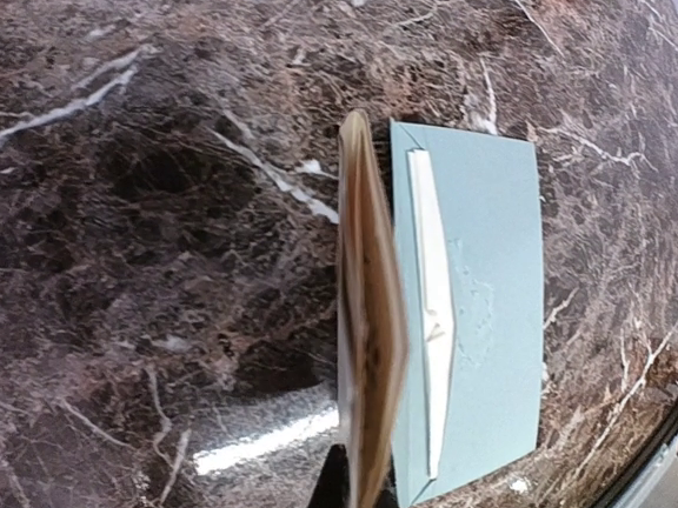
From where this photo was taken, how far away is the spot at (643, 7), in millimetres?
Around 366 millimeters.
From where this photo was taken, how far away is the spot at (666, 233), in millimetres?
Around 350 millimeters.
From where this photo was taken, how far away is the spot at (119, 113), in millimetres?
Around 146 millimeters.
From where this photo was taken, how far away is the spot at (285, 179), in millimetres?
Around 177 millimeters.
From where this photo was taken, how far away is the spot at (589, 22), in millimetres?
Around 291 millimeters.
